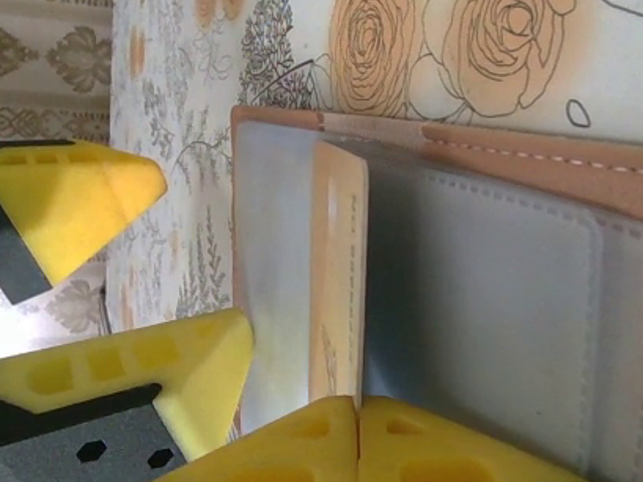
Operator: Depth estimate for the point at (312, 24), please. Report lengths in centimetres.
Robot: Depth: 15.1 centimetres.
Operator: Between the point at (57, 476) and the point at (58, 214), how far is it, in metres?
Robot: About 0.124 metres.
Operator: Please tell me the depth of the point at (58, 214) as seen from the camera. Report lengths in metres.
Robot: About 0.235 metres from the camera.
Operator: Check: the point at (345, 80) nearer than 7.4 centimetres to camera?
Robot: No
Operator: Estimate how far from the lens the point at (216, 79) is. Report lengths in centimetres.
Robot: Depth: 23.5 centimetres.
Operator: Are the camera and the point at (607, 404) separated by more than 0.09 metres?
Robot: No
